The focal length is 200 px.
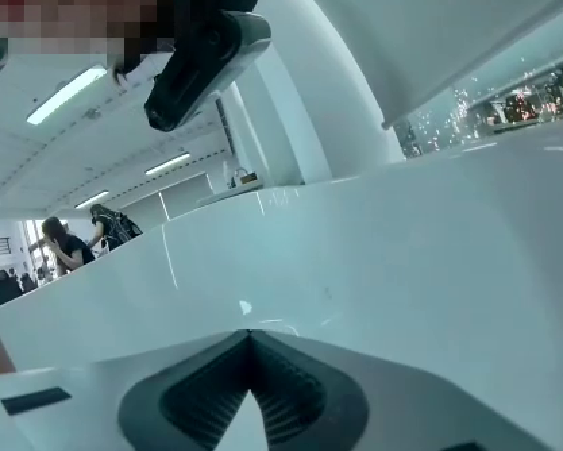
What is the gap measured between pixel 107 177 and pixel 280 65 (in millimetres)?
5036

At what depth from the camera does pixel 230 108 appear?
1997 mm

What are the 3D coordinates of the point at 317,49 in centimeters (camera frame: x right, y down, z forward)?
(9.8, -41.6, 39.9)

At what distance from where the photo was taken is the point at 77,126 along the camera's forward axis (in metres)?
1.851

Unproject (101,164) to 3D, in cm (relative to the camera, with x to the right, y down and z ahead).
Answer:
(-356.6, -127.3, 309.3)

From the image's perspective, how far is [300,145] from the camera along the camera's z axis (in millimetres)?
521

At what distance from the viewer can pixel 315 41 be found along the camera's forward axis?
39.7 centimetres

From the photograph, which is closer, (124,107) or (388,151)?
(388,151)

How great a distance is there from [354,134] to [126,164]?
4798 mm

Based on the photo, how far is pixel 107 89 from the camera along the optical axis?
1.706m

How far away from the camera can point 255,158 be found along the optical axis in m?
2.061

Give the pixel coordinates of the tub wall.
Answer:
(470,253)

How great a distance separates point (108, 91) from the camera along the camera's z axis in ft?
5.699

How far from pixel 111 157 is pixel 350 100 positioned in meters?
4.485

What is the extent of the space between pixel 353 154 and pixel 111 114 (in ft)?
10.318

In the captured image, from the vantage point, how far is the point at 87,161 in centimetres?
272.0
